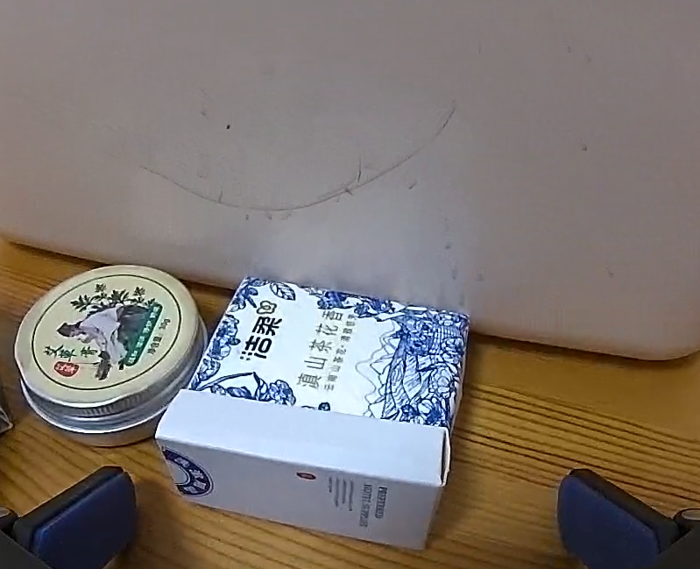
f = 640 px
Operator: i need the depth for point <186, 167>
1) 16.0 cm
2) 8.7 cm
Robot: 1) 16.0 cm
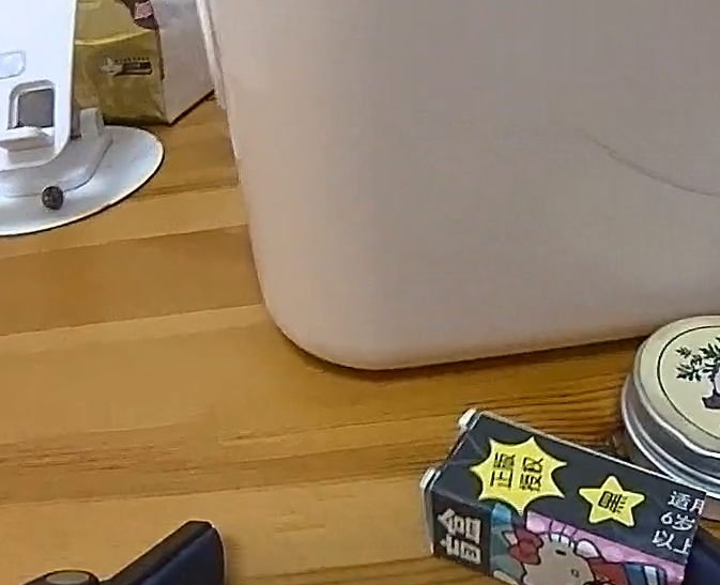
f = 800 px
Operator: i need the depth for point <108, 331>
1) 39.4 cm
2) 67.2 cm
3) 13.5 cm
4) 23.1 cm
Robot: 4) 23.1 cm
